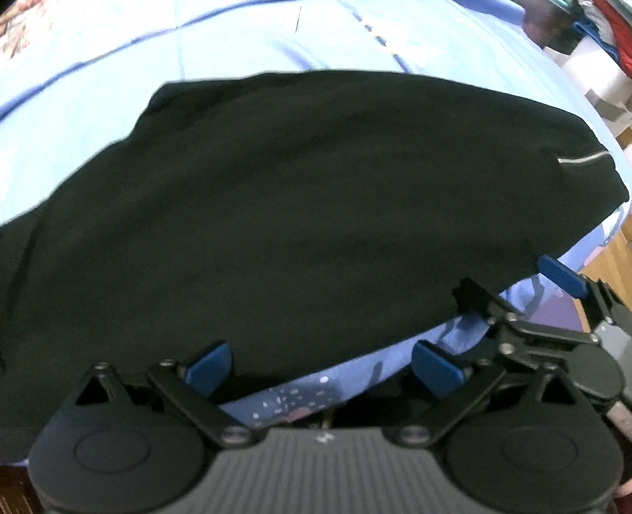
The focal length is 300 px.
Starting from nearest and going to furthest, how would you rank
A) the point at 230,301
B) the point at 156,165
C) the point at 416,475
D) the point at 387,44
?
the point at 416,475 → the point at 230,301 → the point at 156,165 → the point at 387,44

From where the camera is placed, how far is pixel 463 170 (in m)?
0.220

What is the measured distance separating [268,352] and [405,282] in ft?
0.316

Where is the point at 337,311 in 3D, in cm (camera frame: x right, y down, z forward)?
(1.3, 3.3, 18.0)

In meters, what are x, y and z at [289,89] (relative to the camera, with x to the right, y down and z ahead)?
(-0.023, -0.142, 0.228)

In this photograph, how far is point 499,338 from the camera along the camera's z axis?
0.442 ft

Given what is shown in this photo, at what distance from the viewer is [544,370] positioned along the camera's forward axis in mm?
73

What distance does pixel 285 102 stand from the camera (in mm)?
222

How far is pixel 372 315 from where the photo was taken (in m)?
0.183

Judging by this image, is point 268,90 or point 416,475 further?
point 268,90

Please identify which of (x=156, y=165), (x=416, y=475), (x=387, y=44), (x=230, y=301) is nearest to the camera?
(x=416, y=475)

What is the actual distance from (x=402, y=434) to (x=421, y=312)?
0.139m

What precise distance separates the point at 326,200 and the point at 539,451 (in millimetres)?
182

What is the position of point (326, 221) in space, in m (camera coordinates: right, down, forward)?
(0.007, -0.023, 0.195)

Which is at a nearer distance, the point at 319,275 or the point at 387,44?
the point at 319,275

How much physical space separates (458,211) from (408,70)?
192mm

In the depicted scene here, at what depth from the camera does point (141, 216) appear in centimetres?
18.7

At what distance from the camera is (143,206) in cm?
18.9

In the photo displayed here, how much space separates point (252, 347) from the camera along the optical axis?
0.551 feet

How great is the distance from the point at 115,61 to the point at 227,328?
43.9 centimetres

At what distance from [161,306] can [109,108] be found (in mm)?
270

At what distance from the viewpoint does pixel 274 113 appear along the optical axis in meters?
0.218
